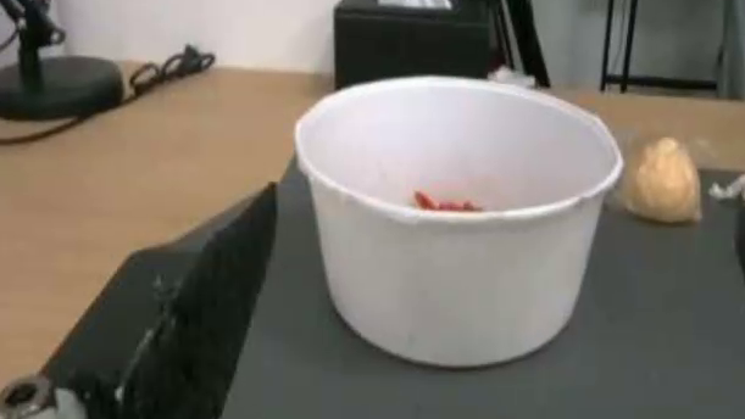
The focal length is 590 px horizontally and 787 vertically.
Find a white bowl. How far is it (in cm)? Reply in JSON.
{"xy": [444, 289], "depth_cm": 34.9}
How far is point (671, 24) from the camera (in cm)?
296.7
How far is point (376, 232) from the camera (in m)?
0.34
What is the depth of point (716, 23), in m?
2.96
